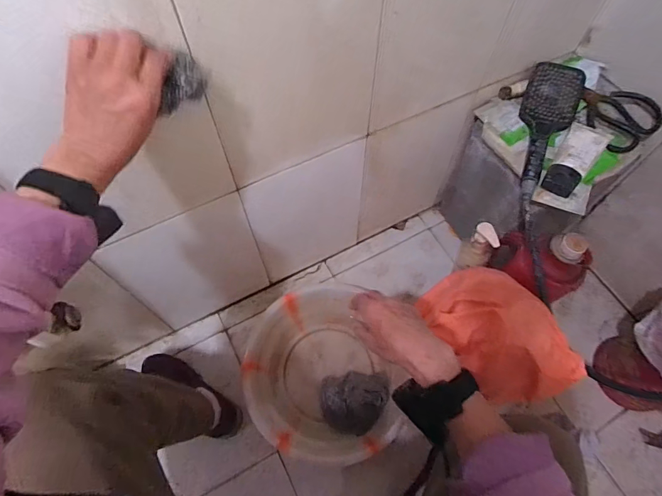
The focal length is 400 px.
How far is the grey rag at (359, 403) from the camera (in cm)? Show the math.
Opposite edges: (319, 398), (389, 398)
Actual size ~ 14.9 cm
Size in the image = 389 - 319 = 70 px
Depth = focal length * actual size / size in the image = 400 * 14.9 / 70 = 85.1 cm
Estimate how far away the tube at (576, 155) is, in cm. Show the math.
Opposite edges: (593, 128), (554, 194)
Actual size ~ 13.9 cm
Size in the image = sqrt((593 - 554)**2 + (194 - 128)**2) = 77 px
Depth = focal length * actual size / size in the image = 400 * 13.9 / 77 = 72.2 cm
